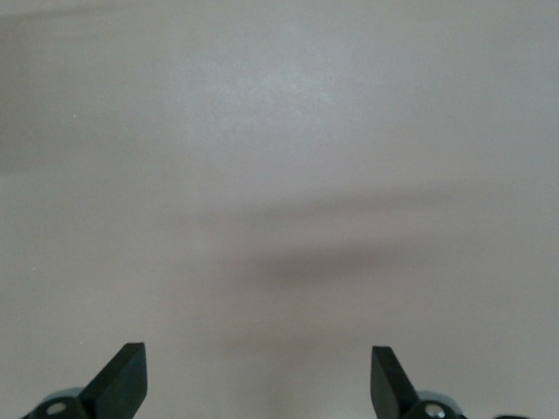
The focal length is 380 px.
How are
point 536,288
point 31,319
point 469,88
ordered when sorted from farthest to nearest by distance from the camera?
1. point 31,319
2. point 536,288
3. point 469,88

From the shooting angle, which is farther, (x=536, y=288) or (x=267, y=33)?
(x=536, y=288)

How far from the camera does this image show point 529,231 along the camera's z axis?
543 mm

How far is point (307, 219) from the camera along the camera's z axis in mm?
559

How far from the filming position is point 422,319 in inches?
22.68

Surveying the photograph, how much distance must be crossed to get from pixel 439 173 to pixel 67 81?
0.539 meters

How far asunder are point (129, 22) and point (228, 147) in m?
0.213

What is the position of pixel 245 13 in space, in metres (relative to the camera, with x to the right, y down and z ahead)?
(-0.046, -0.262, 0.514)

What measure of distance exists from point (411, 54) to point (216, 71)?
0.265 metres

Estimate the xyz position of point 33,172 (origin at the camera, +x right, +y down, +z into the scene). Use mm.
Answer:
(-364, -54, 570)

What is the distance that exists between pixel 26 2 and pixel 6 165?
0.751 feet

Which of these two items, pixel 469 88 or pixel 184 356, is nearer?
pixel 469 88

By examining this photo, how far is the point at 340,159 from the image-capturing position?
0.541 metres

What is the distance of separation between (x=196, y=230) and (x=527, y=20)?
1.751 ft

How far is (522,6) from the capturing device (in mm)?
492

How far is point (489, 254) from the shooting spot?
0.553 meters

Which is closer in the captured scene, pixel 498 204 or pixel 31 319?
pixel 498 204

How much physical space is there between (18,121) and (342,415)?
0.667 m

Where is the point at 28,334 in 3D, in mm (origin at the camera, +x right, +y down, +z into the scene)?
(-405, 202, 619)

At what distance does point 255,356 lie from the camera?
602 mm

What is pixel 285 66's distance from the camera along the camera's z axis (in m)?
0.523

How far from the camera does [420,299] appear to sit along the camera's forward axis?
1.873 ft

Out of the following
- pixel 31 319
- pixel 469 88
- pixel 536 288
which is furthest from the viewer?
pixel 31 319
